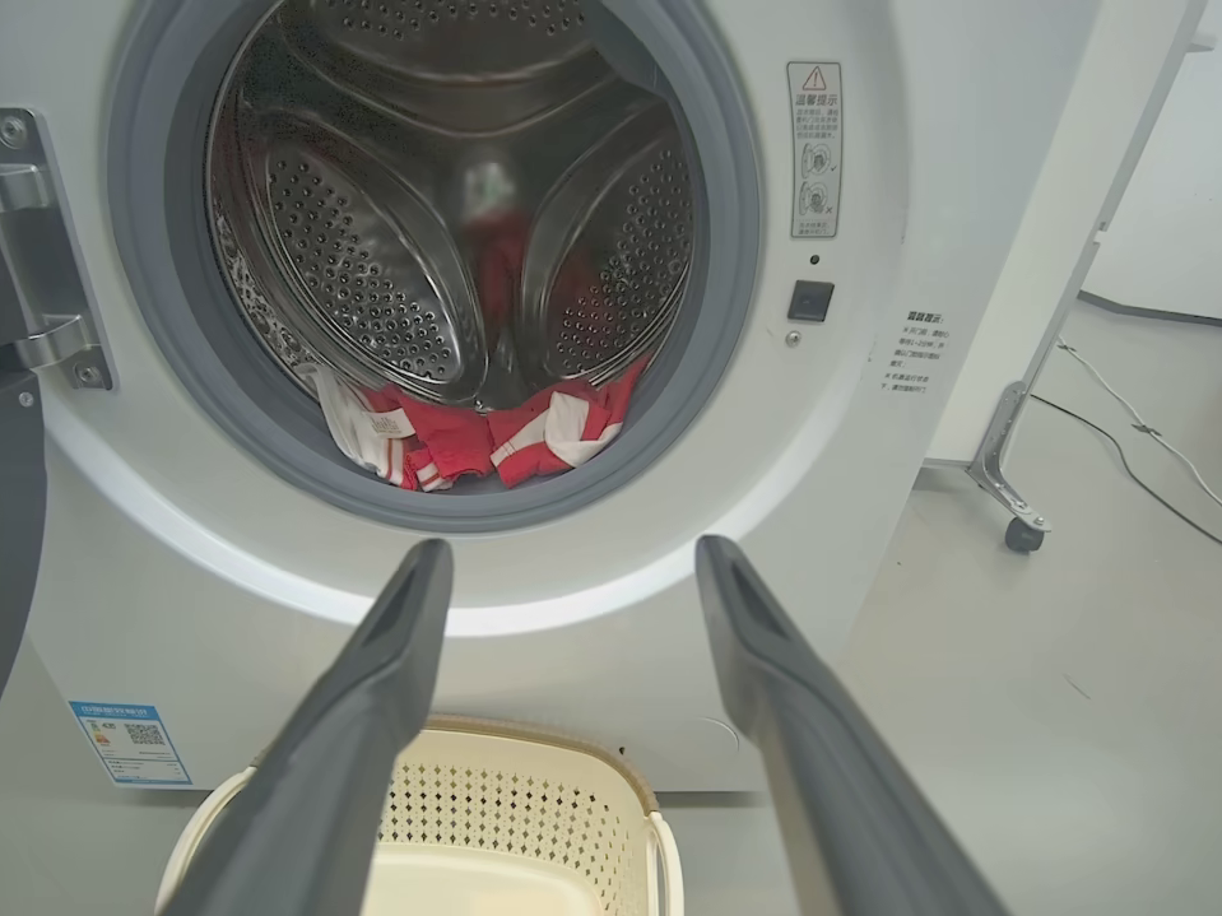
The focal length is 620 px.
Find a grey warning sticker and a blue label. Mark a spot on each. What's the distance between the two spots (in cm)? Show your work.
Grey warning sticker: at (814, 150), depth ≈ 28.8 cm
Blue label: at (128, 744), depth ≈ 44.8 cm
Difference across the image ≈ 57.0 cm
Depth difference = 44.8 − 28.8 = 16.0 cm
Straight-line distance = √(difference across the image² + depth difference²) = √(57.0² + 16.0²) = 59.2 cm
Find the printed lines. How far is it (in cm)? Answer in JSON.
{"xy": [907, 353], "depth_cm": 32.5}
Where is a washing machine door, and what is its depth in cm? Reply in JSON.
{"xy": [15, 510], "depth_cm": 27.8}
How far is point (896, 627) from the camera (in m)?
0.787
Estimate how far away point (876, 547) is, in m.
0.391
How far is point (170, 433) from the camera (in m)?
0.344
